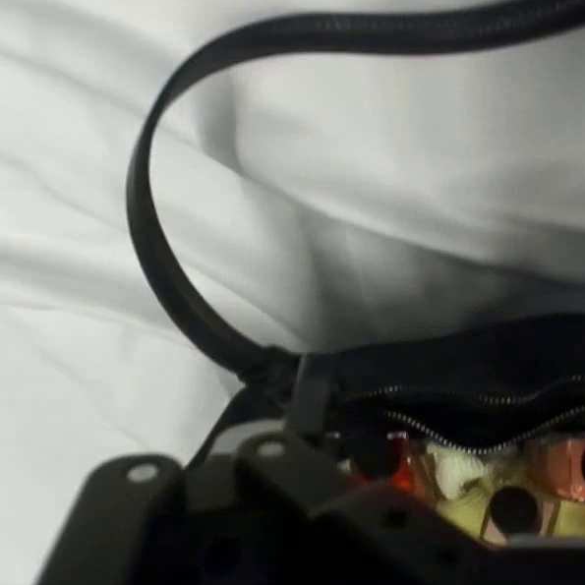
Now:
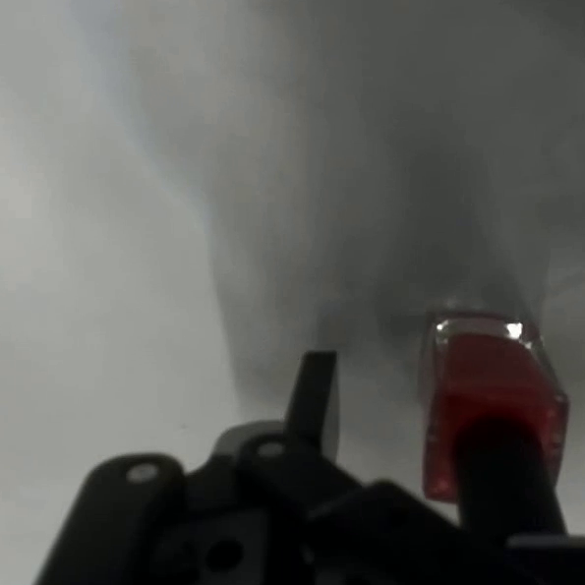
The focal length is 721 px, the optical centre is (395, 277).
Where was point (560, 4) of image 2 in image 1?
out of view
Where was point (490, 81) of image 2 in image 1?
out of view
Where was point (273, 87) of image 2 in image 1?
out of view
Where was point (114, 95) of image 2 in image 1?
out of view
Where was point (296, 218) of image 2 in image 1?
out of view
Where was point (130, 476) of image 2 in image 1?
on the gripper
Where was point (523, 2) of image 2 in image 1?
out of view
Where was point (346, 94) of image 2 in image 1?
out of view
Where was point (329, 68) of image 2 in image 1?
out of view
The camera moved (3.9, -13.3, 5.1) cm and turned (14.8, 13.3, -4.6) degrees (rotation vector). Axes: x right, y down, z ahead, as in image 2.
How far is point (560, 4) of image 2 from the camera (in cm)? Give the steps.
In image 1: out of view, so can't triangulate
Estimated depth: about 15.4 cm
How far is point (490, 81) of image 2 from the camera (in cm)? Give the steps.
In image 1: out of view, so can't triangulate
Estimated depth: about 16.0 cm
